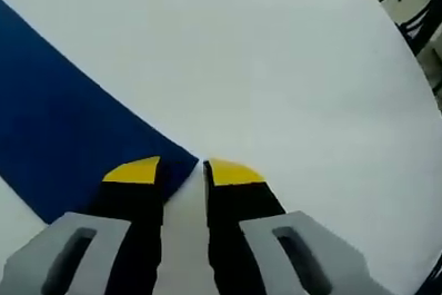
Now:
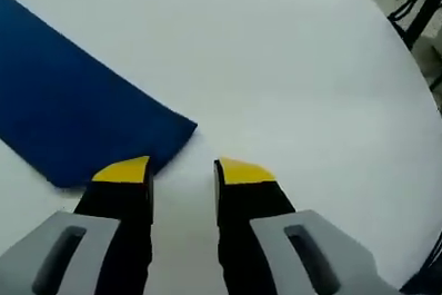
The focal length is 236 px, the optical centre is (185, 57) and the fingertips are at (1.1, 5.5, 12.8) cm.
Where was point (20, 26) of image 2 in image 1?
[8, 30]
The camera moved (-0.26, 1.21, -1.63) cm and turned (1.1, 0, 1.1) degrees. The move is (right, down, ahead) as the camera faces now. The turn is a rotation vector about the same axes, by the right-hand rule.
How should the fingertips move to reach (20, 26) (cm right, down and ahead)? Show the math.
In image 1: (8, 30)
Lens distortion: too large to triangulate
Depth ≈ 20.4 cm
Right of the camera ≈ -17.5 cm
Down from the camera ≈ -3.3 cm
Offset = (right, down, depth) − fingertips = (-17.5, -3.3, 20.4) − (1.1, 5.5, 12.8) = (-18.6, -8.8, 7.6) cm
Would the fingertips close on that exact spot? no
